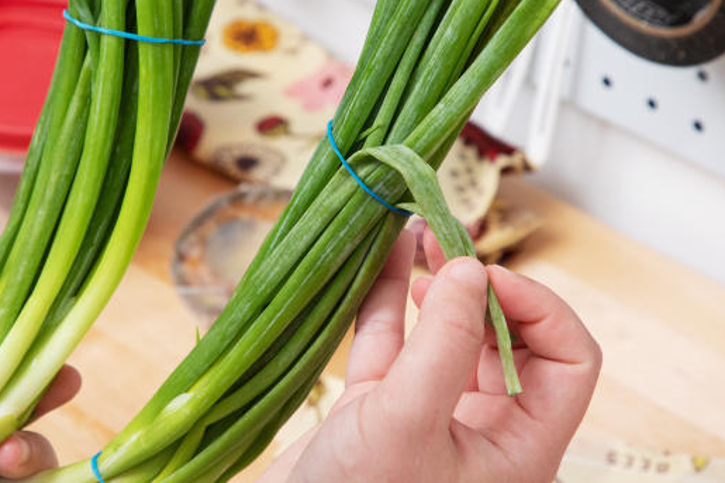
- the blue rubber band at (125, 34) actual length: 4.9cm
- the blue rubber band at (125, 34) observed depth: 45.4cm
